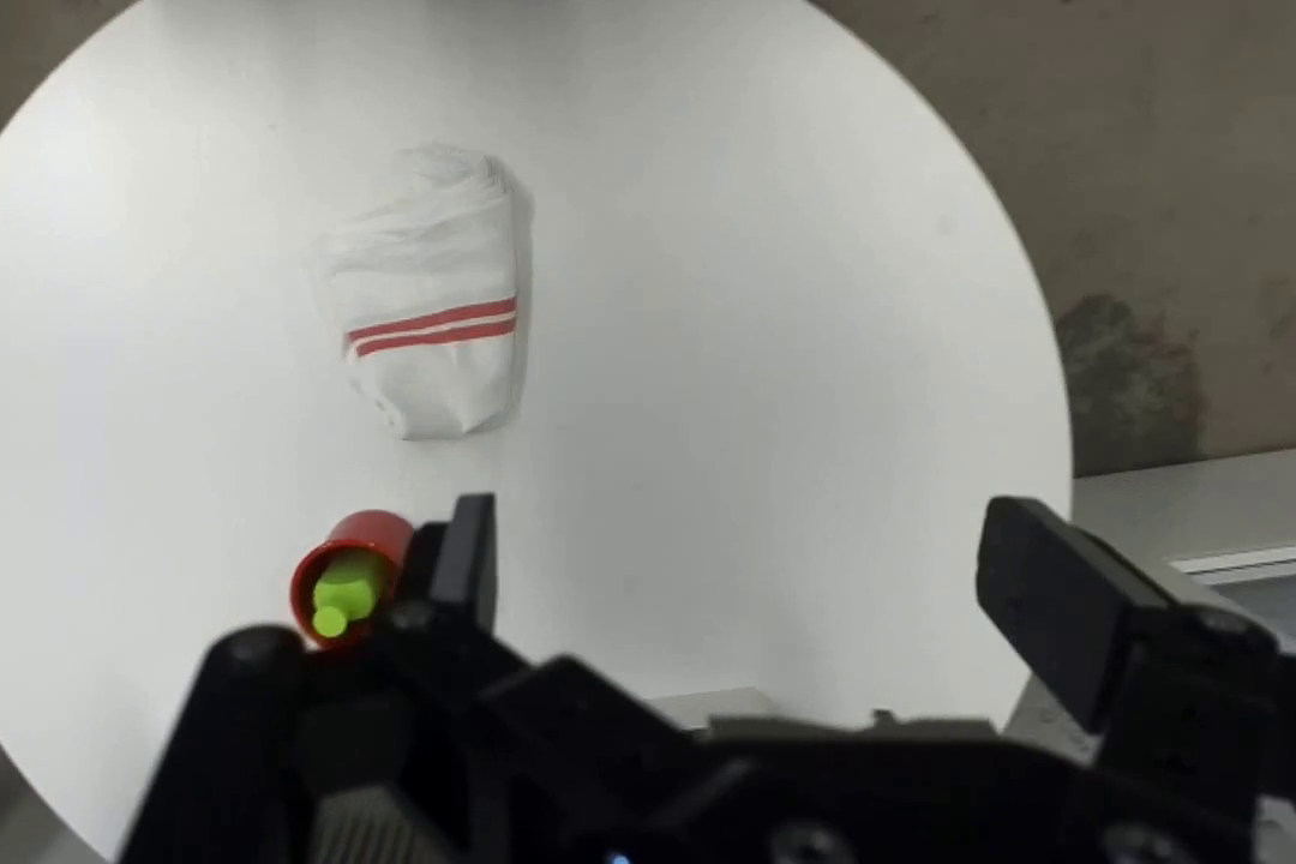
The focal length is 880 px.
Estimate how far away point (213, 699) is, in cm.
9.7
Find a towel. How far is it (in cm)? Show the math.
Pixel: (442, 264)
Edges: (417, 147), (430, 440)
Size in pixels = √((430 − 417)² + (440 − 147)²) = 293 px
Physical size ≈ 20.9 cm
Distance = focal length × physical size ÷ size in pixels = 880 × 20.9 ÷ 293 = 62.8 cm
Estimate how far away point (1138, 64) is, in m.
1.21
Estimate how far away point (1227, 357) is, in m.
1.31
